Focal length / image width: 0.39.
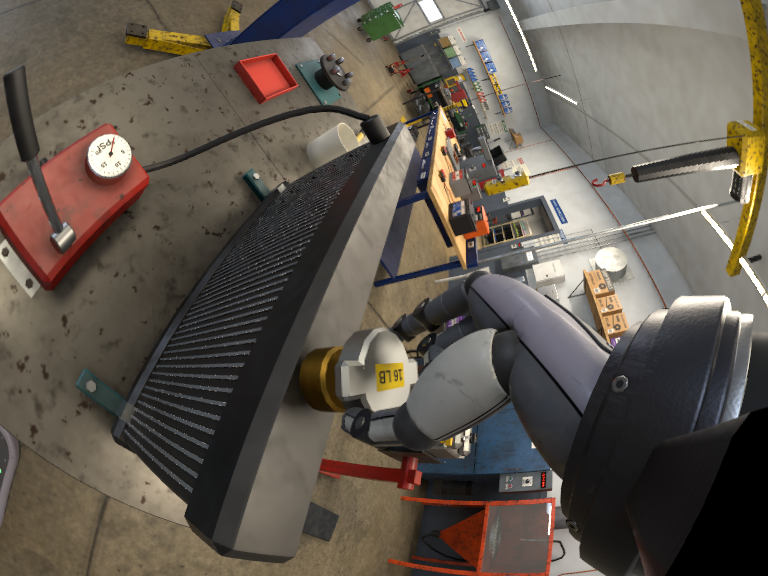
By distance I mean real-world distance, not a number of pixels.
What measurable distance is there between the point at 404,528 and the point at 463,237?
2.938m

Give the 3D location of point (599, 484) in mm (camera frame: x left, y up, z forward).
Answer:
(-36, -33, 32)

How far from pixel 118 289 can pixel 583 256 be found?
16.842ft

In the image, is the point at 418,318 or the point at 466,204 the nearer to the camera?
the point at 418,318

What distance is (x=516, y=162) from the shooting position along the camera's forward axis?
692.4 centimetres

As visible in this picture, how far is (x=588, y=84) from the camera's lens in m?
3.803

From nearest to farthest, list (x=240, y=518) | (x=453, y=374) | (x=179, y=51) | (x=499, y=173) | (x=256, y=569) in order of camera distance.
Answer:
(x=453, y=374) < (x=240, y=518) < (x=256, y=569) < (x=179, y=51) < (x=499, y=173)

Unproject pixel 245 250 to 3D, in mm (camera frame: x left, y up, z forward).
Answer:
(208, 56, 409)

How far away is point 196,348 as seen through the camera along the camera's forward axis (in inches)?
10.17

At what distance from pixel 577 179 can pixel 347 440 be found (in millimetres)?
6598

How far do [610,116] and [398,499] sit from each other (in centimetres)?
655.8

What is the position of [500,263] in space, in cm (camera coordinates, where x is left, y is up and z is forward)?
(-200.8, 42.2, 481.8)

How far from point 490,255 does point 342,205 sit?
5.204 metres

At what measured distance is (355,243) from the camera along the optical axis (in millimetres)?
246

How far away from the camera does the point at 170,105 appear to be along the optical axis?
40.0cm

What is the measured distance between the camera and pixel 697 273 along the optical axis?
2271 mm

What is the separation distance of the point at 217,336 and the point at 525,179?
1.464 meters

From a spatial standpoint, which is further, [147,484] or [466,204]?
[466,204]

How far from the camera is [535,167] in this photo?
633.3 cm

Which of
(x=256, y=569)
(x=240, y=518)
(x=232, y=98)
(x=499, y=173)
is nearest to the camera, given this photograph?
(x=240, y=518)

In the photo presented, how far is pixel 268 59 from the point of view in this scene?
26.44 inches

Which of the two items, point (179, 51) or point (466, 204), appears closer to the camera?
point (179, 51)

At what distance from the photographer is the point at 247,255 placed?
1.257ft
